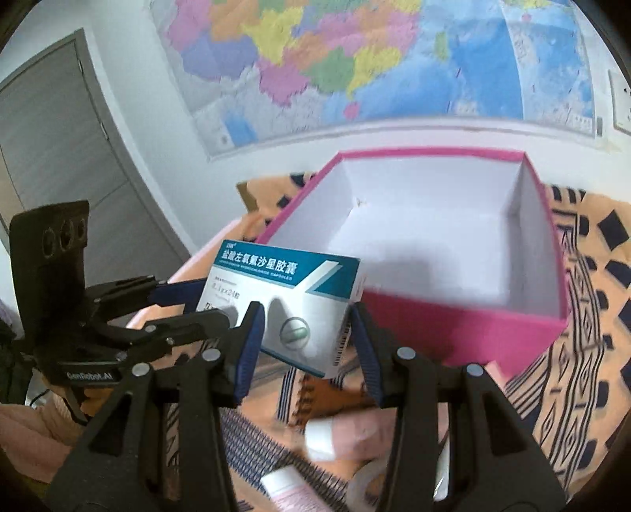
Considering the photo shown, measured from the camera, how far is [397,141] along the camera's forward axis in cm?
34.6

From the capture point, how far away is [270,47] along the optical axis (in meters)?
0.33

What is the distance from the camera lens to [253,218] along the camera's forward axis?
0.56 metres

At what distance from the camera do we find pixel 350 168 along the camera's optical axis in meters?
0.38

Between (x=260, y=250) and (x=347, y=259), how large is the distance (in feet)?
0.20

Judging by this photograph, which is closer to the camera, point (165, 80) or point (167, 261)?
point (165, 80)

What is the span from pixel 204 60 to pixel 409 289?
2.136 ft

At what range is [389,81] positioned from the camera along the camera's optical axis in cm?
28.2

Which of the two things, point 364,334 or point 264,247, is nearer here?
point 364,334

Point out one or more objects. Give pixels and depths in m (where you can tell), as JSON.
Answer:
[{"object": "pink box", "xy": [465, 331], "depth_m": 0.134}, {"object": "medicine carton", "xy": [284, 299], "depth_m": 0.131}, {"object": "blurred white bottle", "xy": [321, 438], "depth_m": 0.150}, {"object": "patterned orange cloth", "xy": [583, 354]}]

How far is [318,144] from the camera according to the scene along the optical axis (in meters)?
0.44

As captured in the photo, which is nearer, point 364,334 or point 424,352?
point 364,334

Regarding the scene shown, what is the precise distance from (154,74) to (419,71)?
826 millimetres

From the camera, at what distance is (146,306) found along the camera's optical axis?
0.545ft

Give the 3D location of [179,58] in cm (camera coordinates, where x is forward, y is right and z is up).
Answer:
(45.5, -35.6, 53.1)

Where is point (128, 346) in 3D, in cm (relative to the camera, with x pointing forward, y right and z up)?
(9.9, -9.8, -5.5)

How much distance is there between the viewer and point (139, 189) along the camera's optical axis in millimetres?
1123

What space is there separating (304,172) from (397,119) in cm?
24.3
